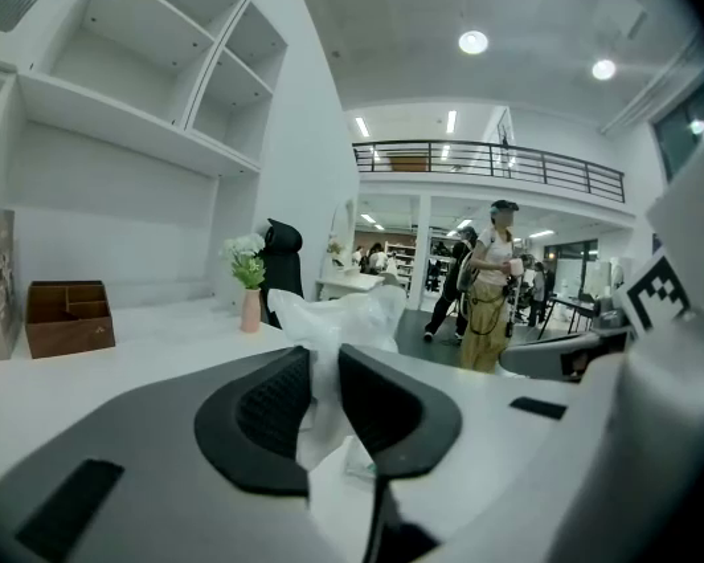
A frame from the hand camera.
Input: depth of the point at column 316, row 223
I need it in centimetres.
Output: About 146.5cm
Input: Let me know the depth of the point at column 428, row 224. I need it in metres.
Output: About 3.856m
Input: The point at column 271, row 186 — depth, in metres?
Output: About 0.901m
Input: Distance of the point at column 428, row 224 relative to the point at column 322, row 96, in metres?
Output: About 3.235m
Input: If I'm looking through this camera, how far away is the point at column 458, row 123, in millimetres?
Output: About 3944mm
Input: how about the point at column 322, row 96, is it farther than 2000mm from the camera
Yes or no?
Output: No
